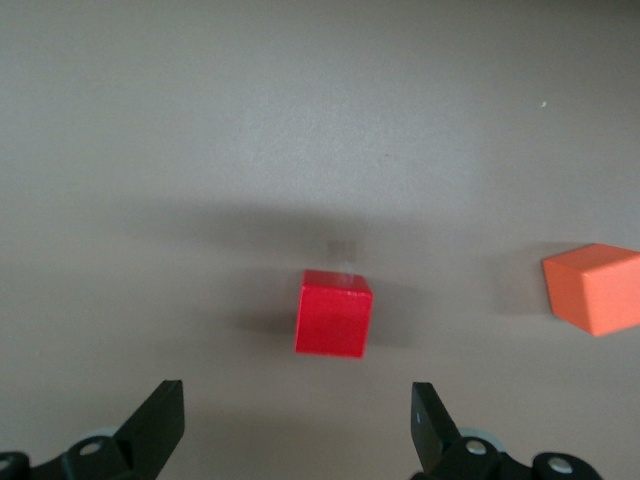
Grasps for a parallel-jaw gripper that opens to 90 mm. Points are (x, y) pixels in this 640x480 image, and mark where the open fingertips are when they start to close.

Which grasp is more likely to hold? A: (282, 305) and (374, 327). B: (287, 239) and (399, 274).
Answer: A

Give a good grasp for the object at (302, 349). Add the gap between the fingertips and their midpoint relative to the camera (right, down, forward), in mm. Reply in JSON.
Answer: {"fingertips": [[283, 302], [376, 314]], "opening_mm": 69, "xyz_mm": [5, 47, 284]}

